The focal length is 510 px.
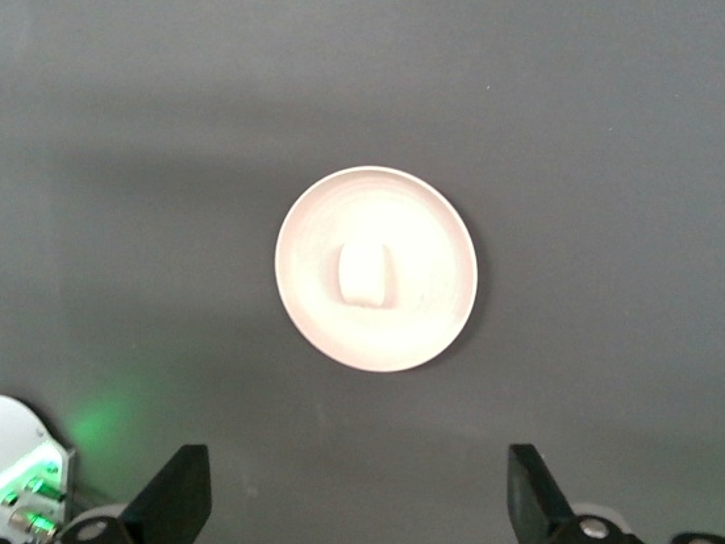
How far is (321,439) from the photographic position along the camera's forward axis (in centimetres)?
57.0

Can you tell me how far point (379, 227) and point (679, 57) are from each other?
0.934 feet

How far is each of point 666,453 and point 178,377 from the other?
527mm

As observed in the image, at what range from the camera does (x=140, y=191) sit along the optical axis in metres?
0.560

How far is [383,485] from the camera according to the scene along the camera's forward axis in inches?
22.10

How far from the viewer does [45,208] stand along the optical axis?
0.599m

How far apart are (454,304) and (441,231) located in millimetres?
69

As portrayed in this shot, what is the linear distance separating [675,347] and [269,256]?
400 mm

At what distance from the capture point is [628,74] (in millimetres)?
409

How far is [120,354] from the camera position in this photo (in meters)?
0.619

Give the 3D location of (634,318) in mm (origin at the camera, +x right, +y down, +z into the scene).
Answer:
(248, 42, 450)

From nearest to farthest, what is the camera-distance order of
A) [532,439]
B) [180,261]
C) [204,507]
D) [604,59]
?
[204,507] < [604,59] < [532,439] < [180,261]

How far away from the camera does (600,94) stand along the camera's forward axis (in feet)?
1.371

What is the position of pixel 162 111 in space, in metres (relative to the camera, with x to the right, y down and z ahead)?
(-0.204, -0.164, 0.531)

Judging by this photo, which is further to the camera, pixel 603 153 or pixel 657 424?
pixel 657 424

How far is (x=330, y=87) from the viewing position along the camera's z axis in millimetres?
479

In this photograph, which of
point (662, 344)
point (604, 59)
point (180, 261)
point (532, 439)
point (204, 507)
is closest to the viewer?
point (204, 507)

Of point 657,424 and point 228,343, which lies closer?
point 657,424

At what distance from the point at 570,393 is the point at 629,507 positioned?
136 mm

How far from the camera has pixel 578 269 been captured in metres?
0.455

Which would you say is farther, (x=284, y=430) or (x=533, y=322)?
(x=284, y=430)

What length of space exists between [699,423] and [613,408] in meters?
0.076

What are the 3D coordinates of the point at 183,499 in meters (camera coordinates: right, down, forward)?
(-0.047, 0.060, 0.134)
